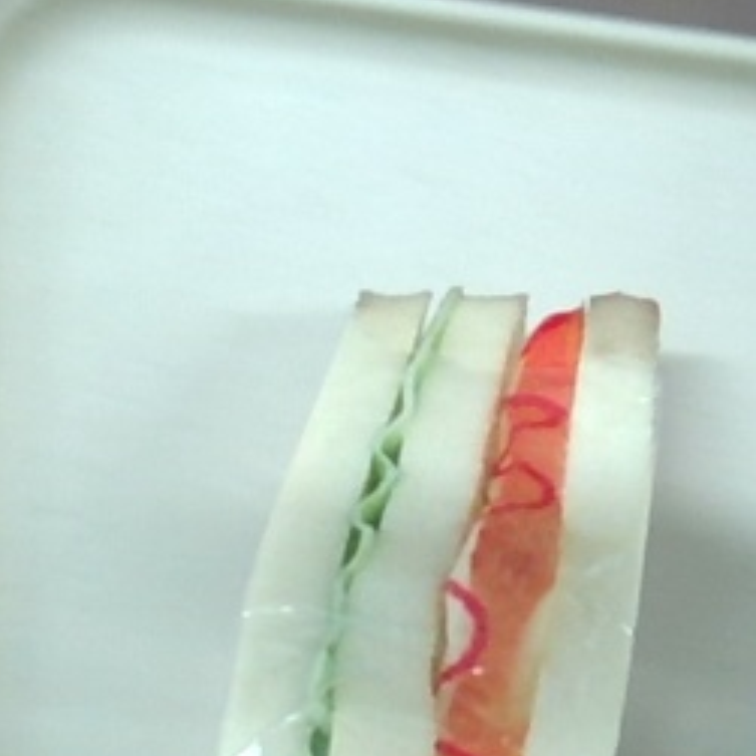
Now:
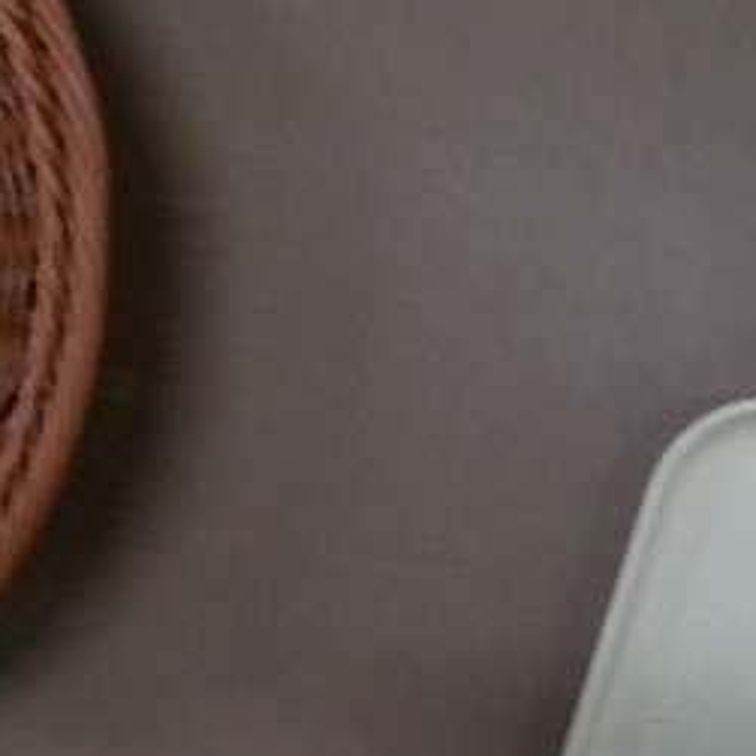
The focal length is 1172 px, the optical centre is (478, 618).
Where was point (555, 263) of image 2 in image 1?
out of view
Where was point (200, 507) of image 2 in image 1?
out of view
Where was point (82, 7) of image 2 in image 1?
out of view
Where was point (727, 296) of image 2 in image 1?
out of view
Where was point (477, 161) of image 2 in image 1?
out of view
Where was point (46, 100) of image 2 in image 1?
out of view
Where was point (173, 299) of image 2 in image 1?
out of view
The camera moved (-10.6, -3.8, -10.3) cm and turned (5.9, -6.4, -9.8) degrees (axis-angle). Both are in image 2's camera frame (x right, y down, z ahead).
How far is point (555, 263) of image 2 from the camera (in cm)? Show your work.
In image 1: out of view, so can't triangulate
Depth: about 33.2 cm
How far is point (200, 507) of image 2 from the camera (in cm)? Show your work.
In image 1: out of view, so can't triangulate
Depth: about 36.1 cm
